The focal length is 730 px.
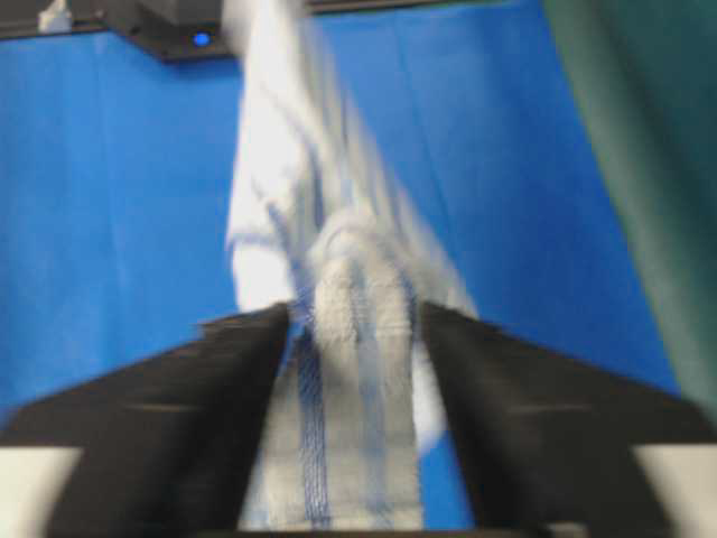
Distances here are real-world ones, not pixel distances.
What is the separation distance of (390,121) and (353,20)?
0.367ft

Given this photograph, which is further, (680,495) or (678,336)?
(678,336)

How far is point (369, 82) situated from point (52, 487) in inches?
24.25

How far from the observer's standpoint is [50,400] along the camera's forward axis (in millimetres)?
90

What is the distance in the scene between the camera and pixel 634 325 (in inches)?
23.23

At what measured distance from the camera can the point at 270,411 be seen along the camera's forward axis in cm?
14.3

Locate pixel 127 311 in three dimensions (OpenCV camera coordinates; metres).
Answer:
(-0.177, 0.024, 0.569)

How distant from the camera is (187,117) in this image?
62.6 cm

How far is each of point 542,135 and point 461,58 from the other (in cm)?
10.5

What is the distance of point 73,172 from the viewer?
1.969ft

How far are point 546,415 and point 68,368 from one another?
521 millimetres

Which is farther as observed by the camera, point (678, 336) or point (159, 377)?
point (678, 336)

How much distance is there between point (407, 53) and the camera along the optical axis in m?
0.671

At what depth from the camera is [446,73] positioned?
0.667 m

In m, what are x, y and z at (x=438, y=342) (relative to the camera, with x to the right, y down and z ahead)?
(0.016, 0.012, 0.138)

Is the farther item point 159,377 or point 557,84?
point 557,84

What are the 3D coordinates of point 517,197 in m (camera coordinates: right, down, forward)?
(0.140, -0.070, 0.625)

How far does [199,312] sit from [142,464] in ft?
1.652

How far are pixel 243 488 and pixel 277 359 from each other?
3.0 cm

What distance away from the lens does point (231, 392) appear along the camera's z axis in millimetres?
112

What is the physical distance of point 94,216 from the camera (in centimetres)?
58.9
